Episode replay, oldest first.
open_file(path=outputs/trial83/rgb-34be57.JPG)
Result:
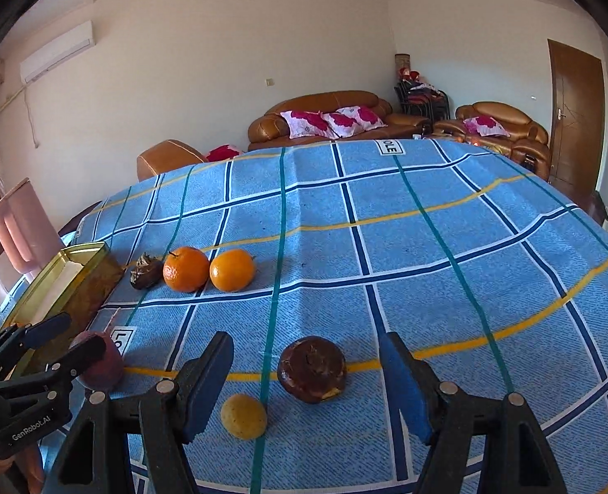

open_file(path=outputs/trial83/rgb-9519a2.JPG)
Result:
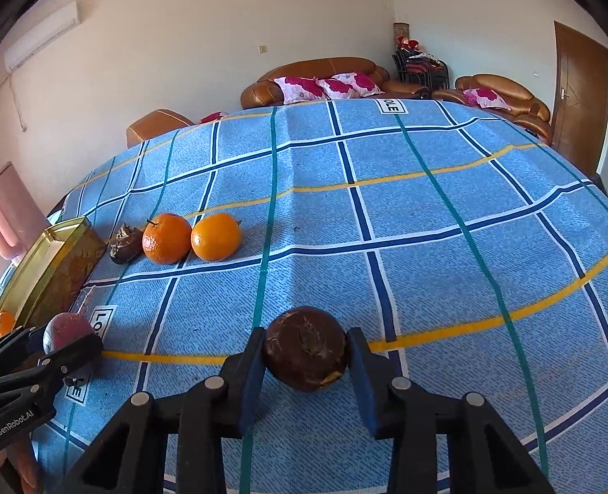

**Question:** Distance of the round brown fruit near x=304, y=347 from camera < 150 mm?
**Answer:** Yes

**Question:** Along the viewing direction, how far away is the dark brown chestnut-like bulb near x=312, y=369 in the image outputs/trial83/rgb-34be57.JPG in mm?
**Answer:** 120 mm

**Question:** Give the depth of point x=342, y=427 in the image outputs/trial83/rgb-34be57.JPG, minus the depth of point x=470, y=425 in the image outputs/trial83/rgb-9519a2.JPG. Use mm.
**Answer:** 65 mm

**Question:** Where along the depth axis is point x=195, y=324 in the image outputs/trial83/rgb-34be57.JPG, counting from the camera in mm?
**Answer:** 190 mm

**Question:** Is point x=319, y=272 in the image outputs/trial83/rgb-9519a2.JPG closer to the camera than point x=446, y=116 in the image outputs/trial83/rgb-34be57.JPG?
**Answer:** Yes

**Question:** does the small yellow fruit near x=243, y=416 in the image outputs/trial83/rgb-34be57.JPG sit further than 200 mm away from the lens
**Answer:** No

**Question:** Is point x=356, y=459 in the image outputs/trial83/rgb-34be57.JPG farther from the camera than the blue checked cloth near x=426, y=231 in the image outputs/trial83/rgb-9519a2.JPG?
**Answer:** No

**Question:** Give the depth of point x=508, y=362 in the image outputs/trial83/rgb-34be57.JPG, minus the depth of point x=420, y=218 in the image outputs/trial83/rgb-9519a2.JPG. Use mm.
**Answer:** -74 mm

